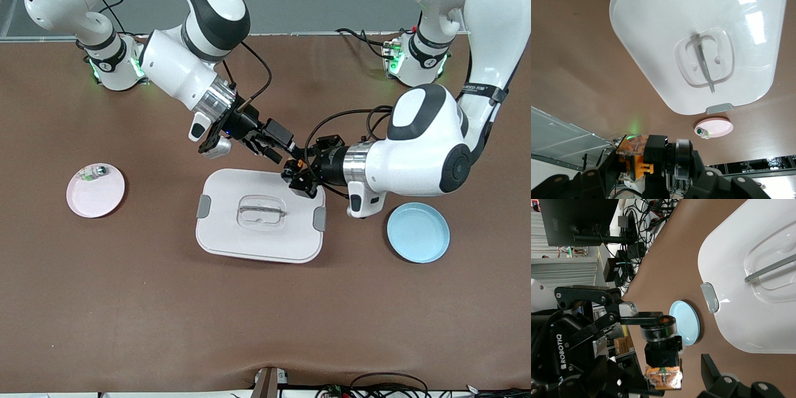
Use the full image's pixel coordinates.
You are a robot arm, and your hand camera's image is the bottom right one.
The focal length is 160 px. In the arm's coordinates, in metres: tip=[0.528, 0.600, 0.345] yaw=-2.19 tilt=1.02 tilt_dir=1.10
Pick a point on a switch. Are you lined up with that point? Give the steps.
Switch: pixel (662, 359)
Spot straight below the gripper: (670, 351)
Gap right in the picture ≈ -0.004 m
Gap up in the picture ≈ -0.009 m
Picture right, in the arm's axes = (cos(yaw), sin(yaw)) = (cos(-2.19), sin(-2.19)) = (-0.580, -0.814)
Picture up, in the arm's axes = (-sin(yaw), cos(yaw)) = (0.814, -0.580)
Move = gap right · picture right + gap up · picture up = -0.004 · (-0.580, -0.814) + (-0.009) · (0.814, -0.580) = (-0.005, 0.008) m
New position = tip + move = (0.528, 0.600) + (-0.005, 0.008) = (0.523, 0.608) m
Distance to move = √((-0.005)² + 0.008²) = 0.009 m
Lined up (within 0.02 m)? 0.009 < 0.02, so yes
